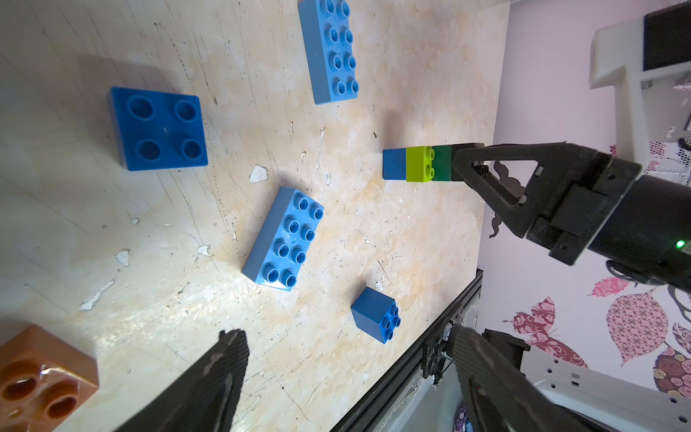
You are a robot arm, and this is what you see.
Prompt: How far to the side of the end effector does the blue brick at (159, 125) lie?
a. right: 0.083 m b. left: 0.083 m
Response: b.

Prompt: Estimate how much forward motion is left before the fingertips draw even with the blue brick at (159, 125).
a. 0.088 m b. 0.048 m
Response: b.

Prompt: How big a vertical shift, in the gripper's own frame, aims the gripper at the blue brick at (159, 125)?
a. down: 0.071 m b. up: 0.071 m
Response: b.

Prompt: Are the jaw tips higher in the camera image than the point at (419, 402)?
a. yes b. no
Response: a.

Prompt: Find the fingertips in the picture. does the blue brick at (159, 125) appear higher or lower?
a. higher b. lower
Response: a.

